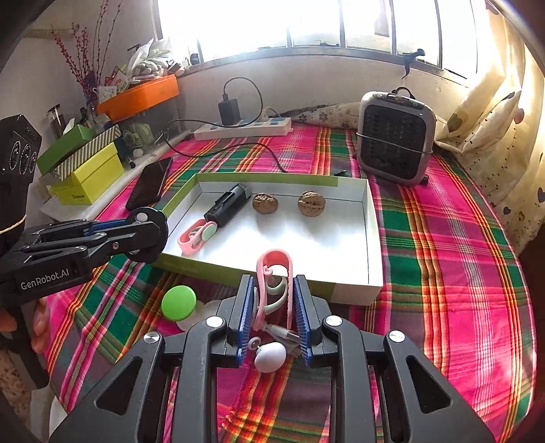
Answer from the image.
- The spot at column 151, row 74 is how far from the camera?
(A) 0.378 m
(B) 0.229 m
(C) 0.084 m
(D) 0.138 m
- (A) 0.378 m
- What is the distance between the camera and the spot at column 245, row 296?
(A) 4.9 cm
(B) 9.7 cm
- (B) 9.7 cm
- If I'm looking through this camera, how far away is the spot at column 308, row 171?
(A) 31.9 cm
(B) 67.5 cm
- (A) 31.9 cm
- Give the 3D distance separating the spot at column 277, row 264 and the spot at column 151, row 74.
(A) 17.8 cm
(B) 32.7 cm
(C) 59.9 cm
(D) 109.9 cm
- (C) 59.9 cm
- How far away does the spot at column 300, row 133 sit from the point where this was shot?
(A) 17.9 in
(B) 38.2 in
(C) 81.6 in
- (A) 17.9 in
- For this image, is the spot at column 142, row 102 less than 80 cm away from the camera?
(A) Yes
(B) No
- (A) Yes
